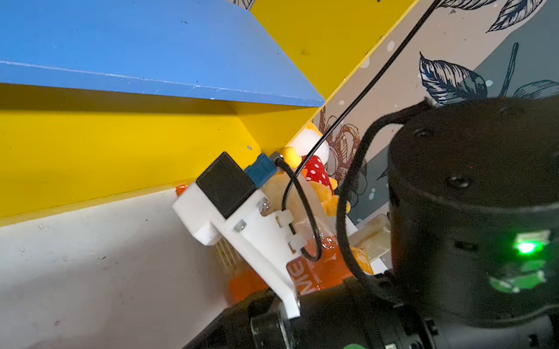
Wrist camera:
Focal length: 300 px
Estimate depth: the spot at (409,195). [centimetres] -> Approximately 10.5 cm.
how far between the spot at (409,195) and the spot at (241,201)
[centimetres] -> 8.6 cm or so.
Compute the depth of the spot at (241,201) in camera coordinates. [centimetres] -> It's roughly 16.3 cm from the lens.
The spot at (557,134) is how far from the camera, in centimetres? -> The camera is 10.6 cm from the spot at (557,134).
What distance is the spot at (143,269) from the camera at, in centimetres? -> I'd say 26.4 cm.
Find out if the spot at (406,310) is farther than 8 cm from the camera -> yes
